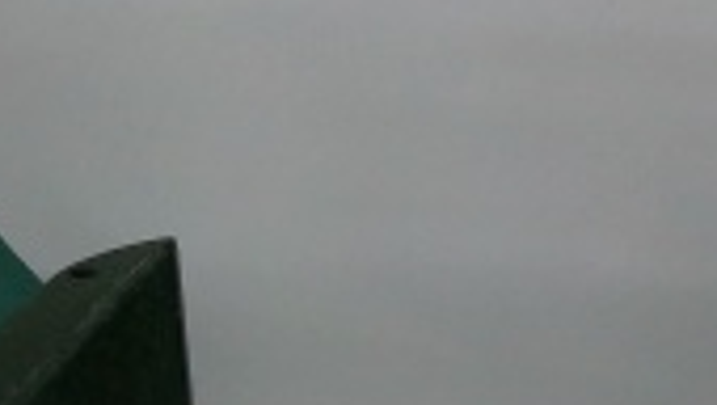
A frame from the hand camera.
Between the spot at (x=571, y=343) and the spot at (x=48, y=116), the more distant from the lens is the spot at (x=48, y=116).
The camera sees the spot at (x=128, y=175) at a depth of 224 mm.
Looking through the camera, the spot at (x=567, y=204) is about 195 mm away.
